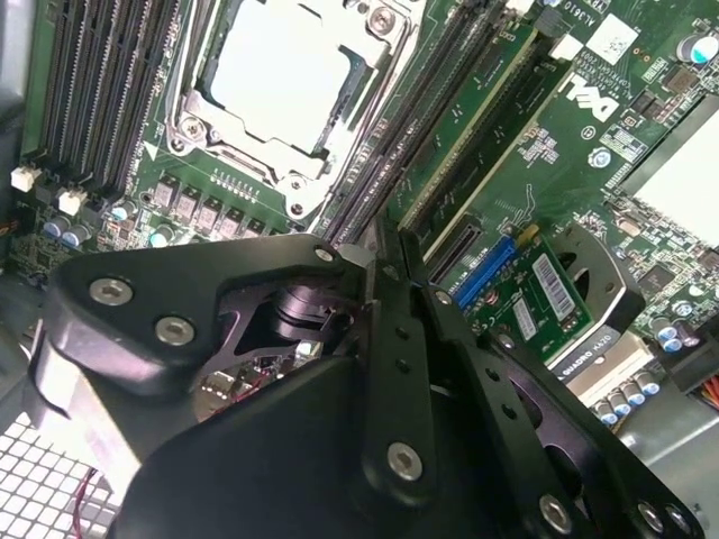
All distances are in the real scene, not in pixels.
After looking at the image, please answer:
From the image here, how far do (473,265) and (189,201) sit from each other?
129 mm

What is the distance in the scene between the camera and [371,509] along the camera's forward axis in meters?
0.060

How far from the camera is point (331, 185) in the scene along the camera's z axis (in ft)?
0.614

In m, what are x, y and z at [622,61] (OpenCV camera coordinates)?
(0.093, -0.072, 0.154)

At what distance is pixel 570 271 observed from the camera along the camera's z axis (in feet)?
0.502

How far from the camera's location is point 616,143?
16.9 centimetres

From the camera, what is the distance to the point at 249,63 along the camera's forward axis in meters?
0.159

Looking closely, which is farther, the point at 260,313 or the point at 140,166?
the point at 140,166

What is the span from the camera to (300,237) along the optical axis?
0.120 meters

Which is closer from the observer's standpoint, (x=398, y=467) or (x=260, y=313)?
(x=398, y=467)

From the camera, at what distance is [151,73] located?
0.556 ft

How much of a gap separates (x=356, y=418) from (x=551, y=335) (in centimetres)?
9.2

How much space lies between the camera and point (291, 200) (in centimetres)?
19.2

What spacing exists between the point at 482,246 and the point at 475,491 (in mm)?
137

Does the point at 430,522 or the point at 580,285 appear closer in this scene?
the point at 430,522

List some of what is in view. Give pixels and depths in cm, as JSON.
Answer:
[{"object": "graphics card", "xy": [551, 309], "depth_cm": 14.7}]

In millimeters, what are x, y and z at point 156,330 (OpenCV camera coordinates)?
(-32, 10, 71)
